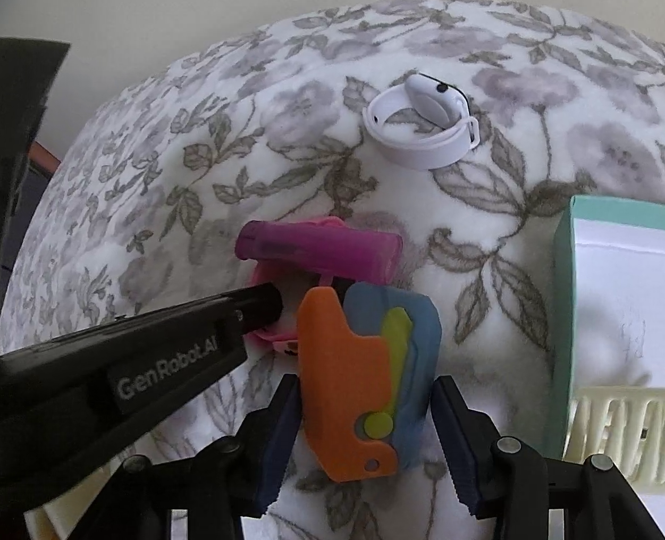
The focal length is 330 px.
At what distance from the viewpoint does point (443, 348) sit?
0.12m

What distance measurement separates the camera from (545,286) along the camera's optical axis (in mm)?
116

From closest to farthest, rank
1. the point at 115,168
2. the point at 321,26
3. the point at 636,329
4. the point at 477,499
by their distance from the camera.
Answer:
1. the point at 477,499
2. the point at 636,329
3. the point at 321,26
4. the point at 115,168

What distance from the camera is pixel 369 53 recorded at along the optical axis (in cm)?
21.8

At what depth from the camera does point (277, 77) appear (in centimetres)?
25.0

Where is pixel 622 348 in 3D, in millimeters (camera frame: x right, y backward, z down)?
(116, -90, 29)

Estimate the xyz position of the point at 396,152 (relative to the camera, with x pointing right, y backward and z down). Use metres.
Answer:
(0.031, -0.154, -0.059)

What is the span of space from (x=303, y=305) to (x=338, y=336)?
15 mm

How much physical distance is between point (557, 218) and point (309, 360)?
0.12 meters

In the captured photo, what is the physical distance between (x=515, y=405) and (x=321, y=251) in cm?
9.7

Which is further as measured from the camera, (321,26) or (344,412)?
(321,26)

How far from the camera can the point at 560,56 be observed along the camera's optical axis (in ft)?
0.51

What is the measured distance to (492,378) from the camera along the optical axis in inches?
4.39

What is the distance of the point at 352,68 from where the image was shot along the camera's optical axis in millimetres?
215

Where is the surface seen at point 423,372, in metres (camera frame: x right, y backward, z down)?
(0.030, -0.103, 0.034)

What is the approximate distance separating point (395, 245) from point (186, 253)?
14.7cm

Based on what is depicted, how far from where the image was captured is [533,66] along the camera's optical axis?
0.16 meters

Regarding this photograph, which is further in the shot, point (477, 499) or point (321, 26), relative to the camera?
point (321, 26)

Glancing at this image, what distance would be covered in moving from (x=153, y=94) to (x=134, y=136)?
102mm

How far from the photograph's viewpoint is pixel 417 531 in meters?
0.10

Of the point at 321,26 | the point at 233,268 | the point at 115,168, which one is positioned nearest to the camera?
the point at 233,268

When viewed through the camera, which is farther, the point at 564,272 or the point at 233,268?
the point at 233,268

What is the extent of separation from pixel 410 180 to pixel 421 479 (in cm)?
13.8
